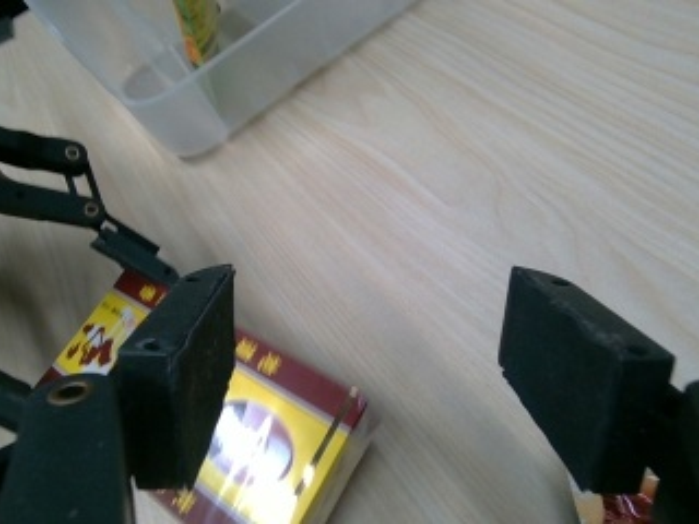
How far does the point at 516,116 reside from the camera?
9.37 inches

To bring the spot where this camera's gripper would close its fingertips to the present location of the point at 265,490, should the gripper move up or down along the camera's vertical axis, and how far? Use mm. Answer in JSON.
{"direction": "down", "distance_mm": 61}

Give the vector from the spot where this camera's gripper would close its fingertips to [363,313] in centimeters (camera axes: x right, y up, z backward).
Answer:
(0.3, -1.3, -8.9)

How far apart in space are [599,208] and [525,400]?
137 millimetres

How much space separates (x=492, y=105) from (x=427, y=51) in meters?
0.06

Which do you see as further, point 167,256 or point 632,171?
point 167,256

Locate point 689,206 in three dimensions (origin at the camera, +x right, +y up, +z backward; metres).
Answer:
(0.134, 0.022, -0.195)

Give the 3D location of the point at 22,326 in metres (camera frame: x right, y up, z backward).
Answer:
(-0.173, -0.034, -0.239)

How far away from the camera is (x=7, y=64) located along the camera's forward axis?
1.288ft

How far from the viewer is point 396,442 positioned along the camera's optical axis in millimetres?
173

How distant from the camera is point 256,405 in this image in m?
0.15

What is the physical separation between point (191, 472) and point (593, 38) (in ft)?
0.92

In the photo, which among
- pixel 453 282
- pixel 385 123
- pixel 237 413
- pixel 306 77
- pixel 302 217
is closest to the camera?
pixel 237 413

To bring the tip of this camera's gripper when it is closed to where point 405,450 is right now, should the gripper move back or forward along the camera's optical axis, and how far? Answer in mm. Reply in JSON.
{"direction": "forward", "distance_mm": 58}

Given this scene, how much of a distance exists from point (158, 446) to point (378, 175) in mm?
189

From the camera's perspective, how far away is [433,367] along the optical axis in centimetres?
18.4

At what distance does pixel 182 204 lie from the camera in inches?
10.18

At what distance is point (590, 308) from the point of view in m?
0.08

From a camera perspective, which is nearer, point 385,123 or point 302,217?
point 302,217

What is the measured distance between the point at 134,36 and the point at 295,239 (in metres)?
0.22

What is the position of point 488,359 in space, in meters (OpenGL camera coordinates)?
(0.052, -0.037, -0.181)

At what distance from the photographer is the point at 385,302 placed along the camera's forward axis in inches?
7.96

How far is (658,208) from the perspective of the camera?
0.648 ft

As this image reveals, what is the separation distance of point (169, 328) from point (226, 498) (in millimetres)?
95

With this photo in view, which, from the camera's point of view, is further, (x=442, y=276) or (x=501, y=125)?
(x=501, y=125)

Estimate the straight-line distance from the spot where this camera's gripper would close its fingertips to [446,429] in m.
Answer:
0.09

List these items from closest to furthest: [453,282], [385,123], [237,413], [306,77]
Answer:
1. [237,413]
2. [453,282]
3. [385,123]
4. [306,77]
